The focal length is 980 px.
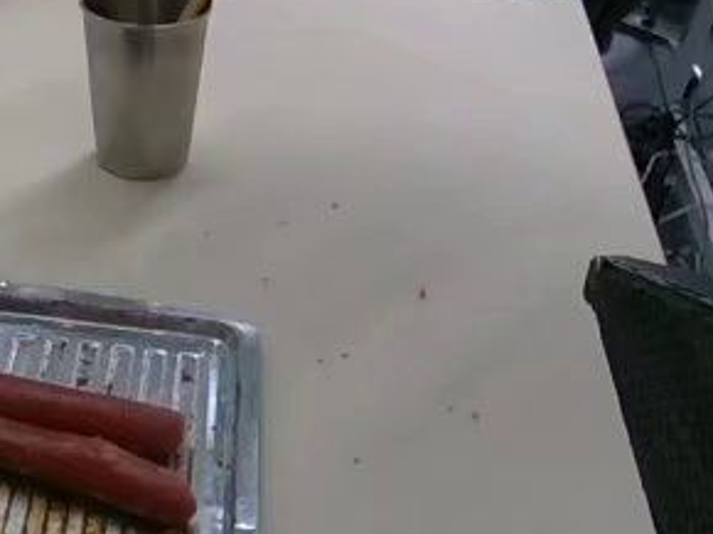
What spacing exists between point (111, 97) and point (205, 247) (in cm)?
8.3

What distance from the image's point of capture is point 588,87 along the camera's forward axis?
61.0 centimetres

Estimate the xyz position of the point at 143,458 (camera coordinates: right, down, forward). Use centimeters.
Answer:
(-6.9, 6.3, 31.1)

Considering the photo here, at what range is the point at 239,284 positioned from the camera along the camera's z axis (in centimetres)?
39.8

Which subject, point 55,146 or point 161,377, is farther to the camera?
point 55,146

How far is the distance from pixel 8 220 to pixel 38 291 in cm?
6.7

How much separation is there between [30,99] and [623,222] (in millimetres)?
311

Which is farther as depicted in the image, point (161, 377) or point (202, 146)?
point (202, 146)

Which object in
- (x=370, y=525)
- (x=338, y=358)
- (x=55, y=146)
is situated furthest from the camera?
(x=55, y=146)

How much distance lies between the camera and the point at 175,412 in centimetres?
31.6

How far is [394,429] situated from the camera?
34.4 cm

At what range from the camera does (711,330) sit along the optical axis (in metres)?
0.086

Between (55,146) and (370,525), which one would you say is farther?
(55,146)

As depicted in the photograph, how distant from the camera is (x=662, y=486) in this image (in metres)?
0.093

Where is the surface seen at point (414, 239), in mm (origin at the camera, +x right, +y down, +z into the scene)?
(25, -12, 446)

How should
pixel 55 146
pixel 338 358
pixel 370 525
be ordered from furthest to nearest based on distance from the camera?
pixel 55 146 → pixel 338 358 → pixel 370 525

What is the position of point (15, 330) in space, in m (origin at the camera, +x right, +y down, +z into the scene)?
(-0.127, 0.025, 0.350)

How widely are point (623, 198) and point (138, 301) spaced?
25.8cm

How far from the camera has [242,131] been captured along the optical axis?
507 millimetres

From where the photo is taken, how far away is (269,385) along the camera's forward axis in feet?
1.151

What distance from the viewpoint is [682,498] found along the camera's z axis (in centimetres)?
9.0

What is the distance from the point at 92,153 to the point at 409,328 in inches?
7.43

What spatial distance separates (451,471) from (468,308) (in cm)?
9.1
